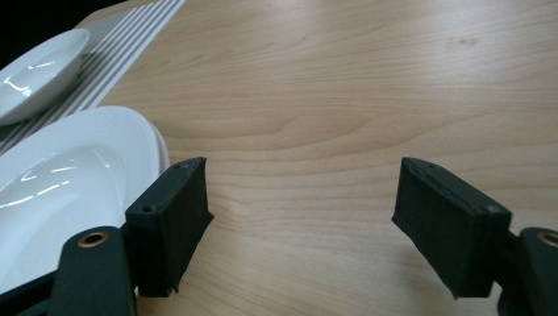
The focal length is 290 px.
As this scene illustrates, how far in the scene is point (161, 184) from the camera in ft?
0.26

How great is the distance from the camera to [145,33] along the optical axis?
417mm

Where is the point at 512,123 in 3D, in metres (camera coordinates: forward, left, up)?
(0.142, -0.118, 0.018)

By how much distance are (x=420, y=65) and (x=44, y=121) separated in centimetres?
43.5

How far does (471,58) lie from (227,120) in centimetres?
17.0

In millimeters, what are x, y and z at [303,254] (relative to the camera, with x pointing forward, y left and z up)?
(142, -13, -48)

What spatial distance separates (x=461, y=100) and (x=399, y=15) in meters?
0.10

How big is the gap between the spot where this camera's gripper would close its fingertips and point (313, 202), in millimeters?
48

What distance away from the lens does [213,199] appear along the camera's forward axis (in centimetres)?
18.3

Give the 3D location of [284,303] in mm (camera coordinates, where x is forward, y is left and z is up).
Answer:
(132, -3, -67)

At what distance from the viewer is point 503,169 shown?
13.2 centimetres

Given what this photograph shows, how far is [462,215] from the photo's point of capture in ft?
0.22

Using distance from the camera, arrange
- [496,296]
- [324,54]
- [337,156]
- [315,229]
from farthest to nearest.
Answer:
[324,54], [337,156], [315,229], [496,296]

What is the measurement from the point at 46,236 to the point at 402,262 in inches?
8.87

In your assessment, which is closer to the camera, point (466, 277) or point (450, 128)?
point (466, 277)

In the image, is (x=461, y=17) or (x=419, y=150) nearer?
(x=419, y=150)

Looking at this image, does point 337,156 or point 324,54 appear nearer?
point 337,156

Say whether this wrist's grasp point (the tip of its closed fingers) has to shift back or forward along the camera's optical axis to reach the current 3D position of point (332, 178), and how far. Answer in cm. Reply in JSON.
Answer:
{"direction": "forward", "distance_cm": 4.9}

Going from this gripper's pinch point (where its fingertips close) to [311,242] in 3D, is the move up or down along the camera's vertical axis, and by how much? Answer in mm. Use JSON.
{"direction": "down", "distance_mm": 34}

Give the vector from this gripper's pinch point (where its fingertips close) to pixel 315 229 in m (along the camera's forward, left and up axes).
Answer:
(0.035, -0.010, -0.028)

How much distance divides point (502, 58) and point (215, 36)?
0.27 m

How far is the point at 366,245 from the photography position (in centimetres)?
13.4

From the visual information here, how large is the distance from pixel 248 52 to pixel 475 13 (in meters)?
0.18

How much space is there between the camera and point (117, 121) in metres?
0.19

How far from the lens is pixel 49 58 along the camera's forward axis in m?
0.43

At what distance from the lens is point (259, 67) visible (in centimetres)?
25.0

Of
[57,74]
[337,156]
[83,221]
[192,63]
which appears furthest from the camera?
[57,74]
